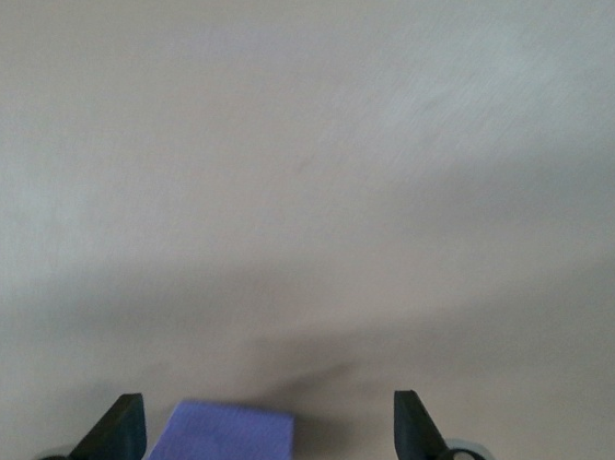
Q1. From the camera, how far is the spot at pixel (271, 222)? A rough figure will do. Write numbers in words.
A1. Twenty centimetres

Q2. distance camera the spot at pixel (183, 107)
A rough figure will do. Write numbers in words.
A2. Twenty centimetres

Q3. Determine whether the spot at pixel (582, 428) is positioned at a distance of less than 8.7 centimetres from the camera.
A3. No

